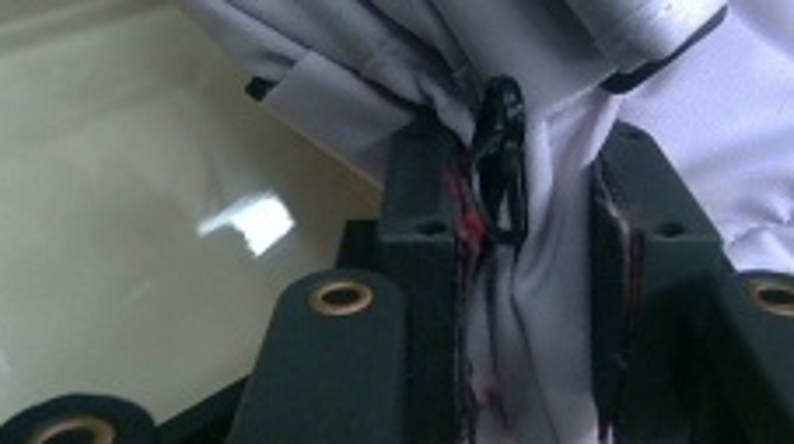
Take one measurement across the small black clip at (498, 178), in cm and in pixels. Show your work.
True span ≈ 2.0 cm
Edges: (498, 78), (498, 242)
Apparent span = 242 − 78 = 164 px
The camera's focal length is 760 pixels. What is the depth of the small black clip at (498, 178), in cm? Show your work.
Distance = focal length × true span / apparent span = 760 × 2.0 / 164 = 9.3 cm
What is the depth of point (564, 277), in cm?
9.3
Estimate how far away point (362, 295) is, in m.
0.07
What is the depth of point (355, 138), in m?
0.11
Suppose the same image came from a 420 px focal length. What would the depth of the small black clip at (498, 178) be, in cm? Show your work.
Distance = focal length × true span / apparent span = 420 × 2.0 / 164 = 5.1 cm
